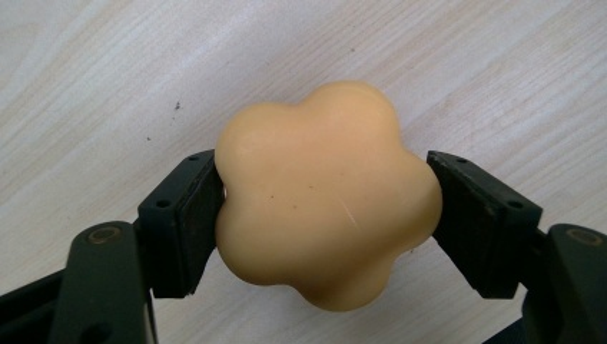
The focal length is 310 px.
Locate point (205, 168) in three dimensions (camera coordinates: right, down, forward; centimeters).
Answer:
(-2.8, -0.1, 8.8)

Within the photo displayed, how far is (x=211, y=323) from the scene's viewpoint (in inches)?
5.81

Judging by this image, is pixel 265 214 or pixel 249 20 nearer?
pixel 265 214

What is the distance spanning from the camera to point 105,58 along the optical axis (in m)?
0.13

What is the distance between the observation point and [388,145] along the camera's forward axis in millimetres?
83

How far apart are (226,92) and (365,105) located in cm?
7.4

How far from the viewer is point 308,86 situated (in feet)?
0.44

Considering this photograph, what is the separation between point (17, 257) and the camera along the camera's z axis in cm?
14.4

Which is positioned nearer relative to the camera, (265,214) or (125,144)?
(265,214)

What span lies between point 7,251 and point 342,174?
0.17m

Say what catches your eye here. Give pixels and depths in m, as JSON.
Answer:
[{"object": "flower-shaped orange soap", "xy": [325, 195], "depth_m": 0.080}]

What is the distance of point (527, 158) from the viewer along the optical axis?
0.14 metres

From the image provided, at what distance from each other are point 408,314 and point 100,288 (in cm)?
13.4

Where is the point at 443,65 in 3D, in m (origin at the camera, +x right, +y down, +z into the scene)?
(0.060, -0.046, 0.133)

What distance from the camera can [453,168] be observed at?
0.295 feet

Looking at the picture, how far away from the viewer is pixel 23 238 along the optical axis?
0.469 feet

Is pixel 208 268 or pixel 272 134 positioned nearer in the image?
pixel 272 134

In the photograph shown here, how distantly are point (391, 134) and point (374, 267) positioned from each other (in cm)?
3.6
